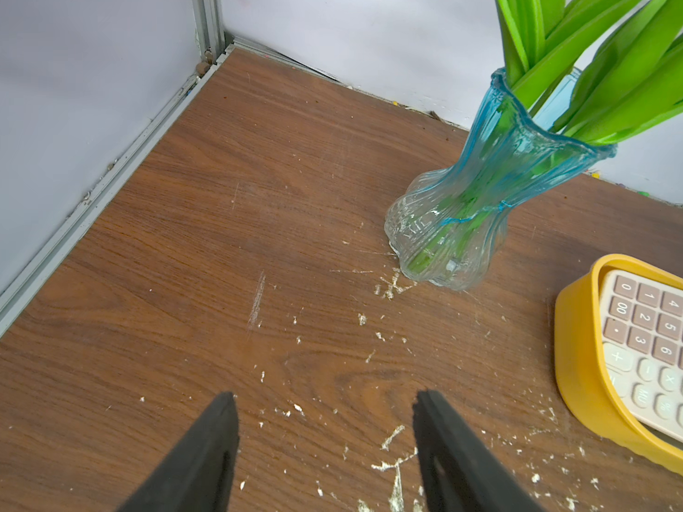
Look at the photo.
Relative to my fingers, the vase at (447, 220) is on my right.
From the fingertips, the distance to the calculator comes to 38 cm.
The gripper's remaining advance to be level with the vase is 18 cm.
